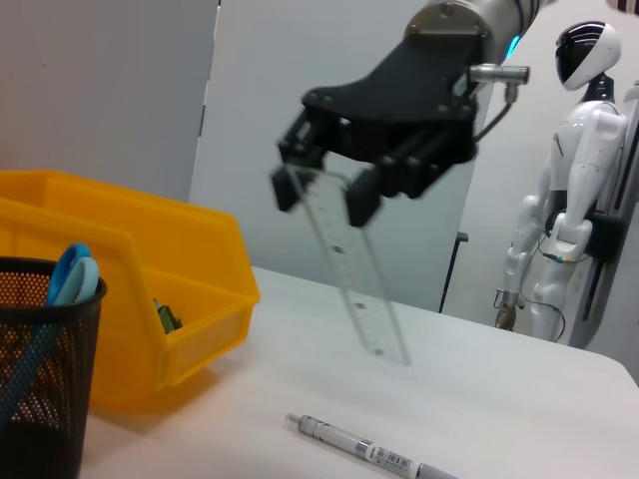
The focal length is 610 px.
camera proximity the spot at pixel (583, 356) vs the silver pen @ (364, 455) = silver pen @ (364, 455)
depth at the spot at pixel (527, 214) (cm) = 223.1
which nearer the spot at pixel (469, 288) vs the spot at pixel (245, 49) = spot at pixel (245, 49)
